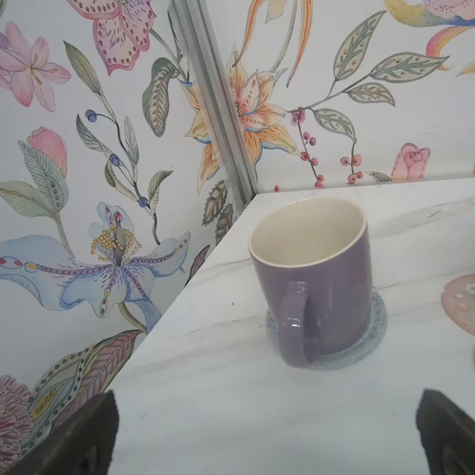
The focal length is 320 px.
(1) Suppose a half-photo thumbnail must include the part of the grey-blue knitted coaster seen at (330,362). Which half, left or right, should it show?
Solution: right
(2) After a horizontal flip (left swapped with right), which half of the image would the lavender mug be in, right or left?
Solution: left
(3) Panning which way, right or left, would be a mistake if you want the lavender mug centred in the shot?
Solution: left
